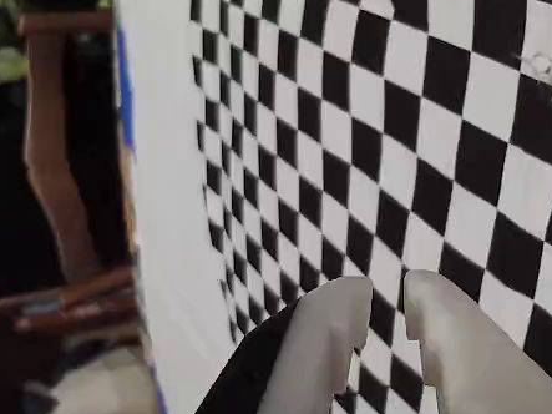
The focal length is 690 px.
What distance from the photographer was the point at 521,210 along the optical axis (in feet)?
0.575

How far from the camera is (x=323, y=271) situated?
298mm

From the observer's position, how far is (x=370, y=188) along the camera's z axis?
0.247m

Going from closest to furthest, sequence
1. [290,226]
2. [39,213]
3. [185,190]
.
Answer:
[290,226], [185,190], [39,213]

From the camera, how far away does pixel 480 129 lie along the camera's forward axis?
0.184 meters

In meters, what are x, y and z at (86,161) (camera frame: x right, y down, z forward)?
(-0.250, -0.057, 0.861)

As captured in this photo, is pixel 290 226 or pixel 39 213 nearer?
pixel 290 226

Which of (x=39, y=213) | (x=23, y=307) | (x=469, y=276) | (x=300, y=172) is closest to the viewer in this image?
(x=469, y=276)

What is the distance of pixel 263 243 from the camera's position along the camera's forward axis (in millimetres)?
356

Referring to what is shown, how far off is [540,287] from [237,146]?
0.216m

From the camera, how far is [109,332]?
1.451m

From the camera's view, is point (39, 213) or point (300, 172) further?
point (39, 213)

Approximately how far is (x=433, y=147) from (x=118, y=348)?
1.335 meters

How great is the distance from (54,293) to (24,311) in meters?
0.079

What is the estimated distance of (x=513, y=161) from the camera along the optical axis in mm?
174

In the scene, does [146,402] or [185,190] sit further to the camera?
[146,402]

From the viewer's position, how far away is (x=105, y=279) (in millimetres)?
824

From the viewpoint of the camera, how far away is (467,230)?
19.9 cm

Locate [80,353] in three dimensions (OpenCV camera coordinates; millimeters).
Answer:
(-428, 317, 1378)

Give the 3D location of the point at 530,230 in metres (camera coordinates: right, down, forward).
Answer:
(0.068, 0.007, 0.173)

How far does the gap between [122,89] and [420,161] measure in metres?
0.447

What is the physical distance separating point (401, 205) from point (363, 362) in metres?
0.083

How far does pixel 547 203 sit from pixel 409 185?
0.063 metres
